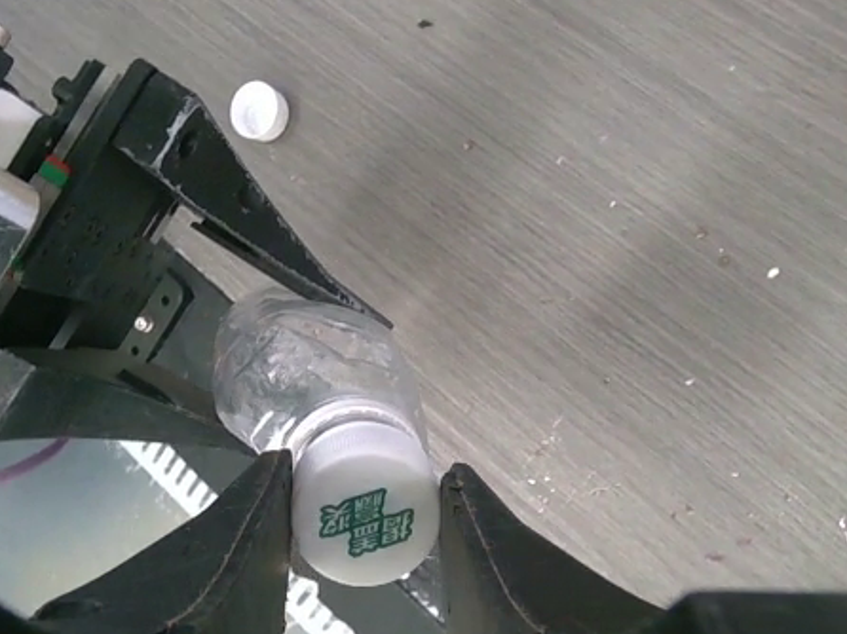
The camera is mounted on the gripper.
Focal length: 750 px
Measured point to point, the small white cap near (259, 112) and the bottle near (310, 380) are 28.5 centimetres apart.
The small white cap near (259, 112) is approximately 3.4 centimetres in width.
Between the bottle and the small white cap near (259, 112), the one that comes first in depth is the bottle.
